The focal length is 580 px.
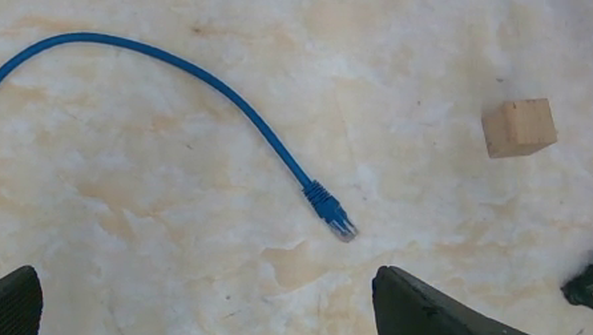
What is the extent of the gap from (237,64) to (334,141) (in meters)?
0.083

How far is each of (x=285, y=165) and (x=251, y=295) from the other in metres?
0.087

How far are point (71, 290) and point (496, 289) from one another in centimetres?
26.9

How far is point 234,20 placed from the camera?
1.315 feet

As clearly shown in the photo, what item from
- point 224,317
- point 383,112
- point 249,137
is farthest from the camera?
point 383,112

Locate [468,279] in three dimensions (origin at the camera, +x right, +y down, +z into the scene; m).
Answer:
(0.108, 0.073, 0.385)

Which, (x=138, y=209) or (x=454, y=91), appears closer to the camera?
(x=138, y=209)

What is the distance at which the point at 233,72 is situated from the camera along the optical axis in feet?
1.278

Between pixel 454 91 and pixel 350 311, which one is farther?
pixel 454 91

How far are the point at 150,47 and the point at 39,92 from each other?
79mm

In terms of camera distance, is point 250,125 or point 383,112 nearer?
point 250,125

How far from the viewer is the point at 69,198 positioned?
34.0cm

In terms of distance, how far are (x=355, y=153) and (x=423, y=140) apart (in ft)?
0.160

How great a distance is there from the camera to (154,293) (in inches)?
13.22

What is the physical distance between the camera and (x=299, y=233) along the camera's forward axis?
36.8 centimetres

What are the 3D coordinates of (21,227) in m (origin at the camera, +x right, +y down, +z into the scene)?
(-0.167, 0.036, 0.328)

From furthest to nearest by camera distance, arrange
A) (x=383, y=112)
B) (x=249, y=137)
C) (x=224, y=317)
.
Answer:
(x=383, y=112), (x=249, y=137), (x=224, y=317)

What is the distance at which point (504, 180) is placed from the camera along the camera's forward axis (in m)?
0.412

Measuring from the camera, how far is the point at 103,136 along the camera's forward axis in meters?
0.356

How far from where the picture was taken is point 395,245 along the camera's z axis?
0.380 metres

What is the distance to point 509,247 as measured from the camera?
0.398 metres

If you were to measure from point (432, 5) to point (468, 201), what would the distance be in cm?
14.5

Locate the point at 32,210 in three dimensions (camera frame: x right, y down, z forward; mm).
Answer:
(-162, 26, 332)
